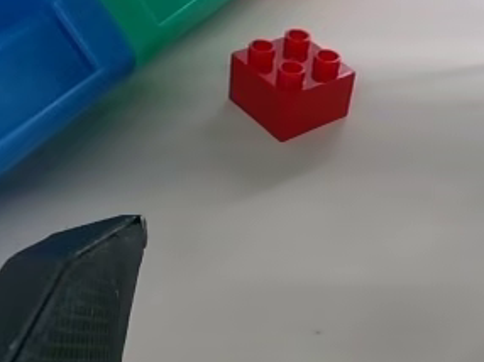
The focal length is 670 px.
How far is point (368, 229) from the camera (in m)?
0.194
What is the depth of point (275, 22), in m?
0.275
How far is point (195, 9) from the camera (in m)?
0.219
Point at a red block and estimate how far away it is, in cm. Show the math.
Pixel: (293, 83)
Opposite edges: (237, 104), (340, 62)
Size in pixels = sqrt((340 - 237)**2 + (104 - 62)**2) = 111 px
Physical size ~ 3.8 cm
Distance from the camera = focal length * physical size / size in pixels = 670 * 3.8 / 111 = 22.9 cm
